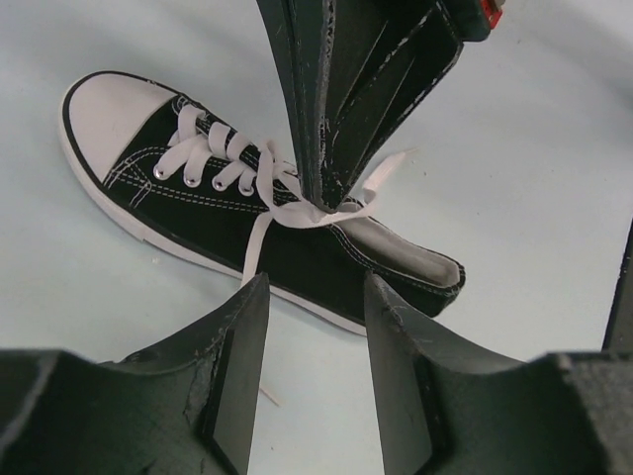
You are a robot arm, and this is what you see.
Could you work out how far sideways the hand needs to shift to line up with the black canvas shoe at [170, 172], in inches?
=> Left 3.2 in.
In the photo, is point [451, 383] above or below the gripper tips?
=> Below.
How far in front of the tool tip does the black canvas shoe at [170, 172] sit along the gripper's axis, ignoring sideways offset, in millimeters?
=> Approx. 85 mm.
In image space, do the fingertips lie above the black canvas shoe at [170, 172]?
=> No.
